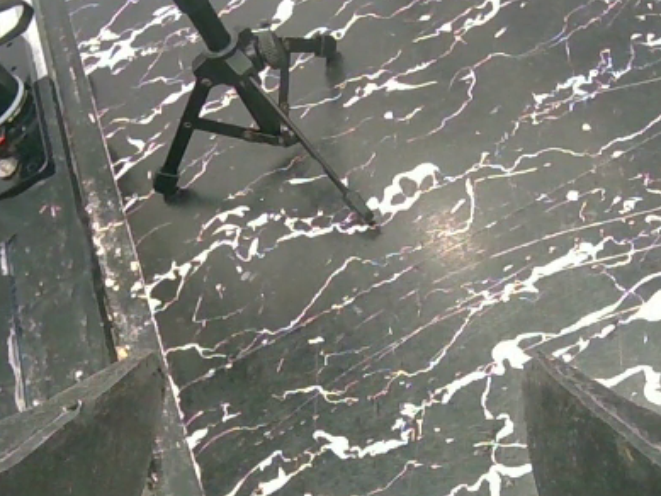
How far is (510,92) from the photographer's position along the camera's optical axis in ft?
1.395

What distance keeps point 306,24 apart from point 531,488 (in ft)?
1.241

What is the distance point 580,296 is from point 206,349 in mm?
216

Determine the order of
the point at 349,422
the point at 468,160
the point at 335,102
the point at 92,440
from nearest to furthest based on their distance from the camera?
the point at 92,440 → the point at 349,422 → the point at 468,160 → the point at 335,102

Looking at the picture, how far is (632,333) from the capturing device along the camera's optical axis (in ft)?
1.057

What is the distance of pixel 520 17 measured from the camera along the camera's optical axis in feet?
1.494

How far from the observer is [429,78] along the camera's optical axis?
0.454 m

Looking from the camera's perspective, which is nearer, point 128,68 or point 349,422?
point 349,422

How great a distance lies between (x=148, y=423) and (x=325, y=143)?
0.335 metres

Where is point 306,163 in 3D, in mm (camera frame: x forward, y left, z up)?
(451, 16, 56)

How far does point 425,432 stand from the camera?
1.086ft

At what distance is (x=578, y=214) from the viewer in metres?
0.365

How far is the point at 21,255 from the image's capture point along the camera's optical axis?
0.499 metres

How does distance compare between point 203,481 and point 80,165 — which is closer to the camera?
point 203,481

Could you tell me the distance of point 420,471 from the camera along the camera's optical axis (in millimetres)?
322

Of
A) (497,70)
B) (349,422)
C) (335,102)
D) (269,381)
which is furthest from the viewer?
(335,102)

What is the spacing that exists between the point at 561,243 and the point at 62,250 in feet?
1.137

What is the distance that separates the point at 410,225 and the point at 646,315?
0.458ft

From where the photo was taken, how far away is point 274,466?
34.9 centimetres

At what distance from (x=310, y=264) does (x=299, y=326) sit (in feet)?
0.137

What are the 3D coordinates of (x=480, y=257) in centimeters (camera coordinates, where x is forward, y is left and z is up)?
(37.2, -8.4, -0.5)

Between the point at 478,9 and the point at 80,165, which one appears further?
the point at 80,165

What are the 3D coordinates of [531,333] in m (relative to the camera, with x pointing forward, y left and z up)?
(0.339, -0.103, -0.044)
